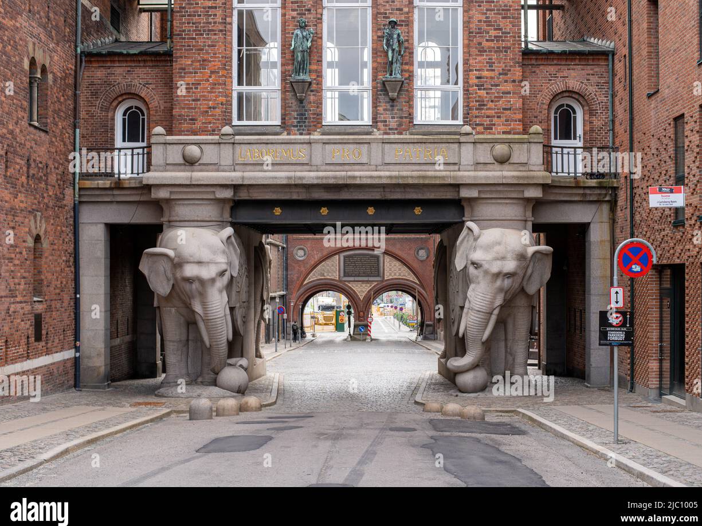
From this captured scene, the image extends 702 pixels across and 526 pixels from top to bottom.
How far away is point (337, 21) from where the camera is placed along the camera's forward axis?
2198 cm

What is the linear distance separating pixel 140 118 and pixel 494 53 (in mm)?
9275

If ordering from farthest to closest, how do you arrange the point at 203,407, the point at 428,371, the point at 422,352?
1. the point at 422,352
2. the point at 428,371
3. the point at 203,407

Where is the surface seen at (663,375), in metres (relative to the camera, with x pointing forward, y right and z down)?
(19.14, 6.67, 2.41)

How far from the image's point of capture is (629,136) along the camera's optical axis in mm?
21138

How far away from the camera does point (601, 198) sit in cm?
2176

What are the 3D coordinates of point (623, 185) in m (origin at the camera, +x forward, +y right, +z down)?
(21.26, 6.45, -1.83)

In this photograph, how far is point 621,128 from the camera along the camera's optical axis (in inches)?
859

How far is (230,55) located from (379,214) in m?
5.40

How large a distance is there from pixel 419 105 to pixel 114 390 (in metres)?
10.2

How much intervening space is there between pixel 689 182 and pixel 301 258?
139ft

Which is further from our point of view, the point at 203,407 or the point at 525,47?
the point at 525,47

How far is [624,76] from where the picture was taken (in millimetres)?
21672

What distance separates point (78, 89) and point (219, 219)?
555cm

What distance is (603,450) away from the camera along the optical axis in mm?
12086

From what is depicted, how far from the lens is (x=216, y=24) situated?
21.6m

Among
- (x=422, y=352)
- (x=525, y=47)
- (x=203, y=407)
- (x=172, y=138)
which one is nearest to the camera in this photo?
(x=203, y=407)

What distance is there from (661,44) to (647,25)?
1.07 meters

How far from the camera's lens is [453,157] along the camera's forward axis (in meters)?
20.1

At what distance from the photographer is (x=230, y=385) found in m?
20.1

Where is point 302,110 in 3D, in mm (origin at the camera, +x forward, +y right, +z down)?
(21791, -1182, -3713)

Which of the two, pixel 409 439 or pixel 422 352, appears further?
pixel 422 352

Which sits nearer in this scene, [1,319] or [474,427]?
[474,427]
